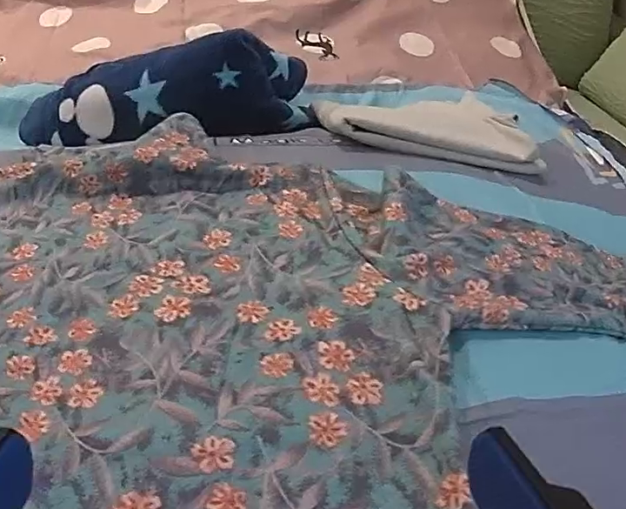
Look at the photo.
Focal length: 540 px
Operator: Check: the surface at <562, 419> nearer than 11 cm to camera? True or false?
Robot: false
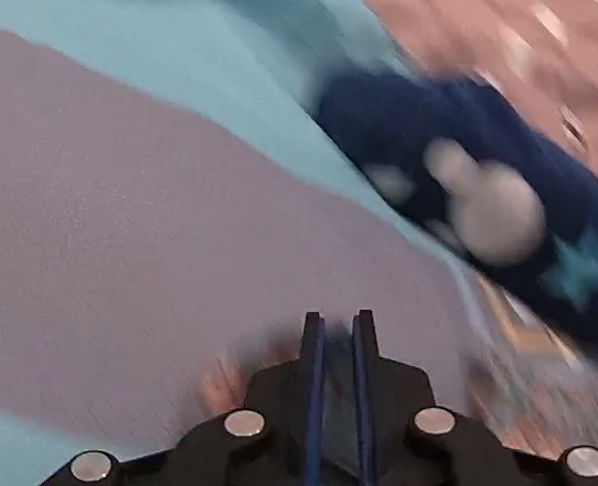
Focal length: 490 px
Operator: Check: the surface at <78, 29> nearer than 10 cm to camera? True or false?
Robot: false
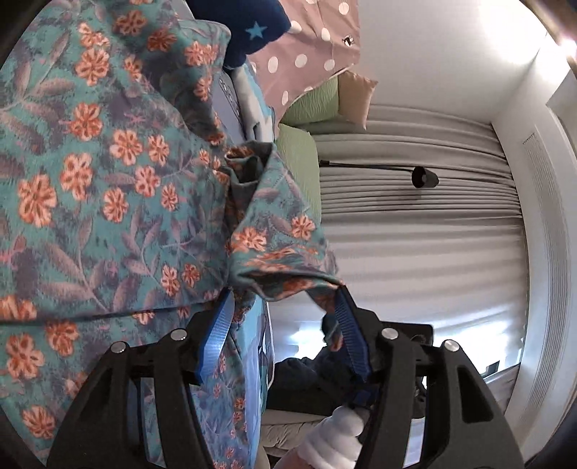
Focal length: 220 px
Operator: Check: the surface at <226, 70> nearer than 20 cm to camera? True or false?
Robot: false
